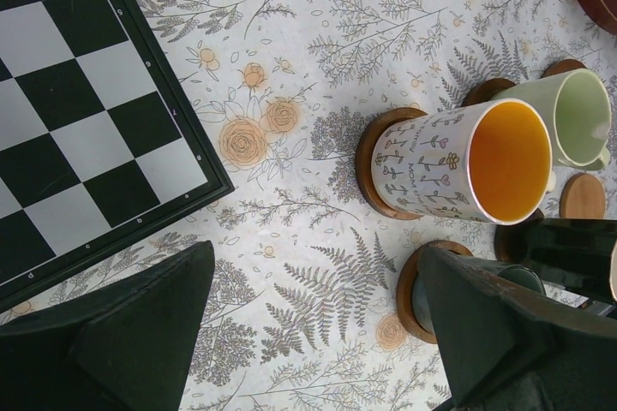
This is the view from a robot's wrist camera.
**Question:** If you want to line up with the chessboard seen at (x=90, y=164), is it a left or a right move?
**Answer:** Left

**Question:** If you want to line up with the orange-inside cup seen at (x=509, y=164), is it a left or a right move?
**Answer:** Right

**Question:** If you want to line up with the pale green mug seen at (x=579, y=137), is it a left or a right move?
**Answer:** Right

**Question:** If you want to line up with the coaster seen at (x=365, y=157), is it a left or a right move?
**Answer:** Right

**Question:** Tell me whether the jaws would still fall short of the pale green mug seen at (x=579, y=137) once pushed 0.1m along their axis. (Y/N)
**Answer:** Y

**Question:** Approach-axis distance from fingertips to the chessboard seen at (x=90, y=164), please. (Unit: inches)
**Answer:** 3.7in

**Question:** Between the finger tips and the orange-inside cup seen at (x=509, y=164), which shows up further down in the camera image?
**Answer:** The finger tips

